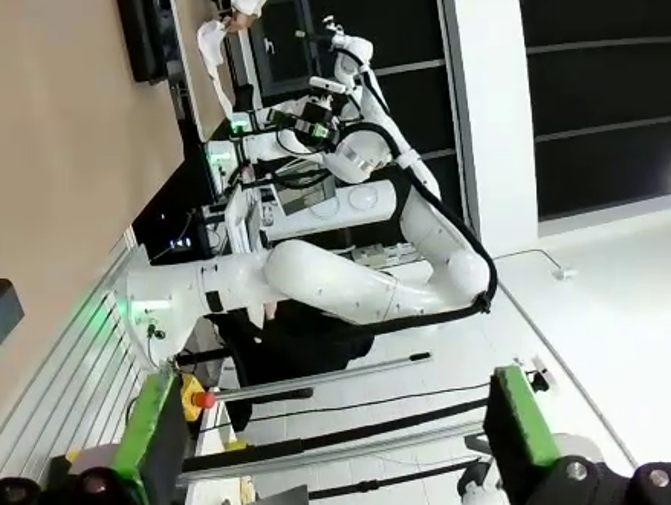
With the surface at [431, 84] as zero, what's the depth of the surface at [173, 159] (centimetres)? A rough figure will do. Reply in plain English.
I'd say -379 cm.
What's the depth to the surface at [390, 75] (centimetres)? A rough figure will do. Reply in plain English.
It's roughly 480 cm from the lens.
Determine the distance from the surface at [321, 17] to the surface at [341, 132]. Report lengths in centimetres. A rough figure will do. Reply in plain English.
Best guess: 386 cm.
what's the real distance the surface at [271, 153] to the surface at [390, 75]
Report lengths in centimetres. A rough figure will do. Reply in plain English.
Just about 299 cm.
